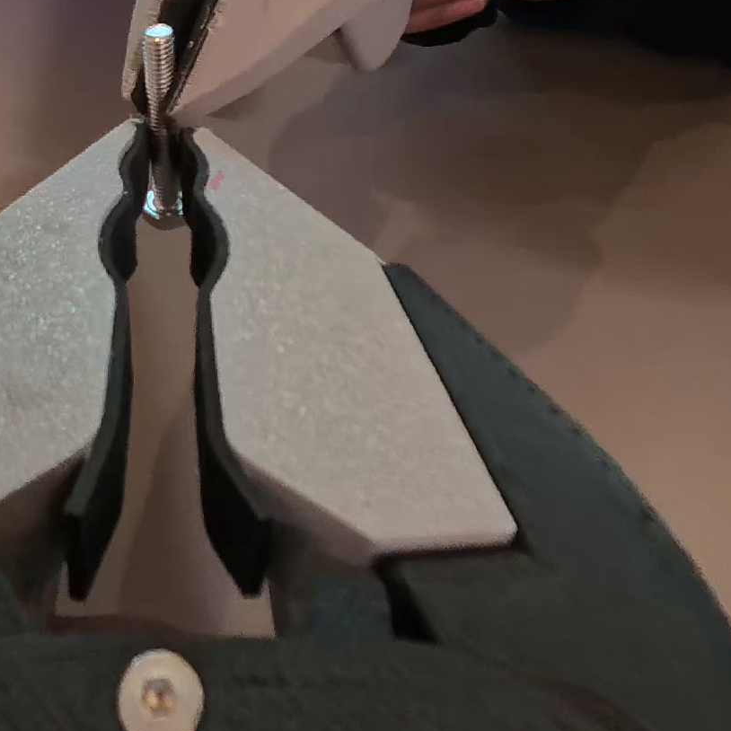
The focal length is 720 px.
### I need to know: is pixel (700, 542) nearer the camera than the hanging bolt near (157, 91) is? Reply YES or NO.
NO

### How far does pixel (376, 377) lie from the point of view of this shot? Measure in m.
approx. 0.08 m

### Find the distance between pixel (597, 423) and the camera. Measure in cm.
approx. 23 cm

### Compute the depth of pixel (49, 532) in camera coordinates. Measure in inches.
approx. 3 in

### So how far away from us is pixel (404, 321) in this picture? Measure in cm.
approx. 9 cm

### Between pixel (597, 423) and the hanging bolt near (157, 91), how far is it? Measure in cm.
approx. 16 cm

